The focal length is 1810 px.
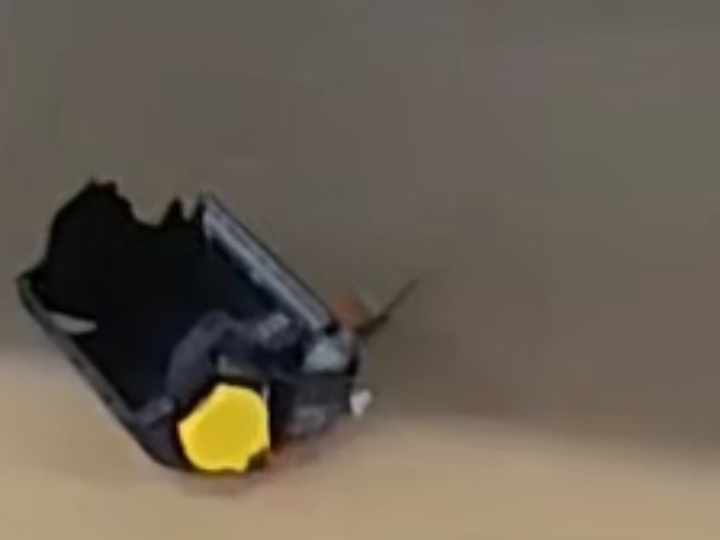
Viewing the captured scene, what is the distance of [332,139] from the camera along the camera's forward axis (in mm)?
492

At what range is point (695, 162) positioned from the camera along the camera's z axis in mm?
479

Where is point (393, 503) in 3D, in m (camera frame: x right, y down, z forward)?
(0.007, 0.052, 0.407)

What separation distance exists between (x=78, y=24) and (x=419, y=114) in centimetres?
10.5

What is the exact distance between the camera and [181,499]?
0.403 metres

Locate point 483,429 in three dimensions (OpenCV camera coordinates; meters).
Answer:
(0.028, 0.037, 0.422)

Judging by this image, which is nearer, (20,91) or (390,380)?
(390,380)

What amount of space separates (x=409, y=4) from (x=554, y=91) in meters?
0.058

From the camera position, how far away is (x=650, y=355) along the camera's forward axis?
1.431ft

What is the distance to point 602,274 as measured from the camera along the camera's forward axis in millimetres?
454

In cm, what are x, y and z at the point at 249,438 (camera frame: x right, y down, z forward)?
(-2.4, 3.7, 39.8)

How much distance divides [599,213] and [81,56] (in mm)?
155

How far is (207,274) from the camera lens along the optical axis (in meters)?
0.432

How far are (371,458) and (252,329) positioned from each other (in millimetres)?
46

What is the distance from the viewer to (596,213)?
46.9 centimetres

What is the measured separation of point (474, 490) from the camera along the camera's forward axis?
0.411m

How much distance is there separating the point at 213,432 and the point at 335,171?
4.28 inches

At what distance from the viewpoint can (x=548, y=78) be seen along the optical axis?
50.9 cm

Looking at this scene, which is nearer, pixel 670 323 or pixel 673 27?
pixel 670 323

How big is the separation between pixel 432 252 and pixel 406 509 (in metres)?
0.079
